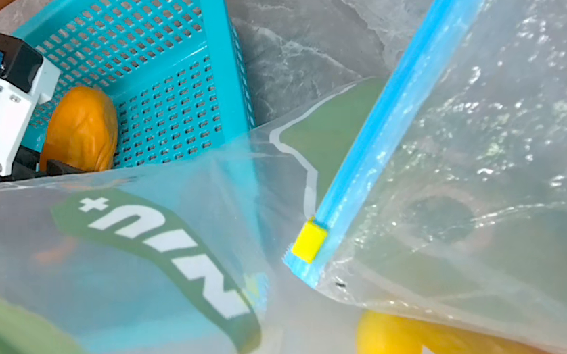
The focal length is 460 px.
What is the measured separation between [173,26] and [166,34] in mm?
12

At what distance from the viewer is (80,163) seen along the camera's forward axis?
1.249 feet

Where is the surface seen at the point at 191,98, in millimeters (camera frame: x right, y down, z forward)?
(-85, -65, 400)

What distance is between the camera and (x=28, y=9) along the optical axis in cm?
53.3

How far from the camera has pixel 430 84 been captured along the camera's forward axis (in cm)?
13.5

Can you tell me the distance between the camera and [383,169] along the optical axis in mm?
144

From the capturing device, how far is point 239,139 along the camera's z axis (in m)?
0.254

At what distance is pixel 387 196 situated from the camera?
149mm

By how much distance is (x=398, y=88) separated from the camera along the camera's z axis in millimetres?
138

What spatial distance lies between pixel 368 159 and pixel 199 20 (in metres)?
0.283

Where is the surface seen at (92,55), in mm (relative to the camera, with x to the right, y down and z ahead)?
(-177, -105, 392)

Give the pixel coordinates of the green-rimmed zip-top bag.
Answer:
[44,344]

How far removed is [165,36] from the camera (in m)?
0.388
